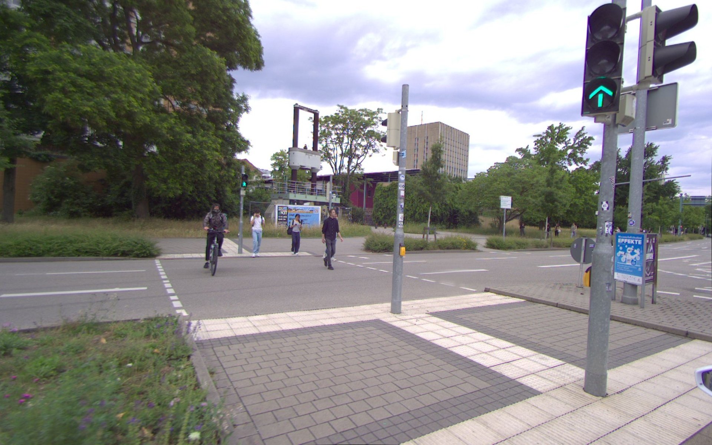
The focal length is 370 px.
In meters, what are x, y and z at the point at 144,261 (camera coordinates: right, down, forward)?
(-6.97, 1.13, 11.88)

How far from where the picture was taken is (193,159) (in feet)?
65.0

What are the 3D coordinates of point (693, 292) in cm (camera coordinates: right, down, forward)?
(808, 156, 881)

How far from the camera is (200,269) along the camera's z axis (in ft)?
35.0

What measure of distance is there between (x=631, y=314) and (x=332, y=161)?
51.0 metres

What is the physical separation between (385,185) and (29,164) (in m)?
34.9

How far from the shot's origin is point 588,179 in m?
48.8

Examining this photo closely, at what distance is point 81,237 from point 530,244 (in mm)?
25231

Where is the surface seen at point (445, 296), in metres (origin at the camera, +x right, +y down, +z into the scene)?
(1.77, 1.40, 7.44)

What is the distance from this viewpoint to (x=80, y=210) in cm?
2606

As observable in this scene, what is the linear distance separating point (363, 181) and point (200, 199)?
4293cm

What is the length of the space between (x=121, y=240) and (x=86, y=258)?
1246 mm

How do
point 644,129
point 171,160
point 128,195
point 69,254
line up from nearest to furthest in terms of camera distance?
1. point 644,129
2. point 69,254
3. point 171,160
4. point 128,195

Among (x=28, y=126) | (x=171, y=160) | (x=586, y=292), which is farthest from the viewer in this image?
(x=171, y=160)

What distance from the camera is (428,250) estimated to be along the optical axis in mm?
19234

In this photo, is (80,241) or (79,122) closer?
(80,241)

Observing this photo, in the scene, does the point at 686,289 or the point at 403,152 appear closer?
the point at 403,152

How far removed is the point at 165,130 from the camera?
722 inches

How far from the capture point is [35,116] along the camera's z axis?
15.2 meters

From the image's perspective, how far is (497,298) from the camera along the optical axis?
23.7ft

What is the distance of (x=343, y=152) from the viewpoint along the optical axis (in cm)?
5301

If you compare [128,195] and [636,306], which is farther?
[128,195]

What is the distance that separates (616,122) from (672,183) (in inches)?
3627
